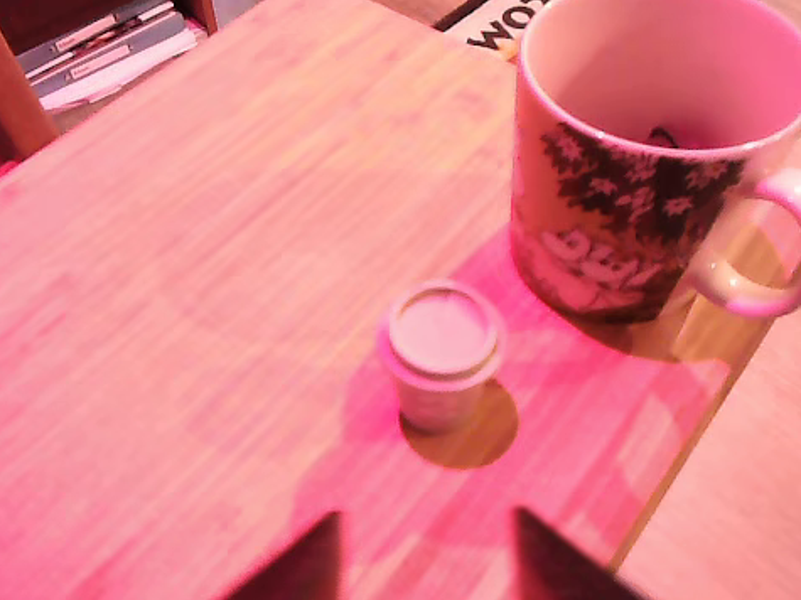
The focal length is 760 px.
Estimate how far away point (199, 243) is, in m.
0.284
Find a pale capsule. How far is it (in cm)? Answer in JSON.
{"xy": [442, 351], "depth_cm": 20.9}
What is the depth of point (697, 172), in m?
0.197
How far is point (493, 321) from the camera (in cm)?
21.2
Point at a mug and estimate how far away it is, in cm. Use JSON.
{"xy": [643, 157], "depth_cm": 19.5}
